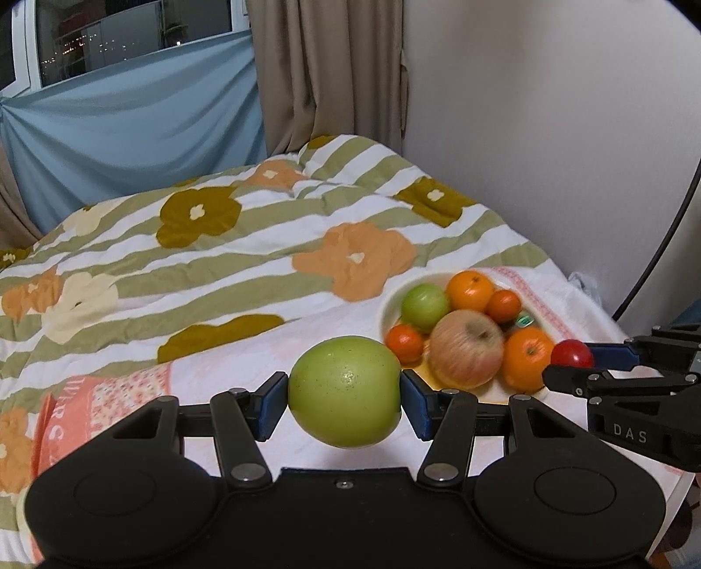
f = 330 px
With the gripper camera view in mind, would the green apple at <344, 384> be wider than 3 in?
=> Nope
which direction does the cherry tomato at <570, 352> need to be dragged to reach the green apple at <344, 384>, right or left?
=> Left
